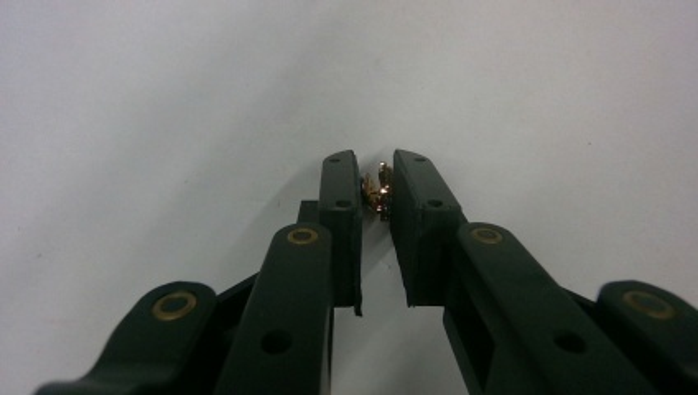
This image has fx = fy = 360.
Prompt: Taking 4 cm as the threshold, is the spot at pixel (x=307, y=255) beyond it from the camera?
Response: Yes

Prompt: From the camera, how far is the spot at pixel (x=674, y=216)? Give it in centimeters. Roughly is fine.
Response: 11 cm

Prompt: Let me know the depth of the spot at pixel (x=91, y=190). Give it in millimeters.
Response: 113 mm

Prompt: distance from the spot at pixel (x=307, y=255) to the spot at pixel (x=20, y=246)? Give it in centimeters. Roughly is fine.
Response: 11 cm

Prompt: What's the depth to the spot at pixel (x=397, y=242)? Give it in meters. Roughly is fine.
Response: 0.09 m

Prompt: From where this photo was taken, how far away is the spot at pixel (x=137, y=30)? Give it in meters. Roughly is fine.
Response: 0.11 m

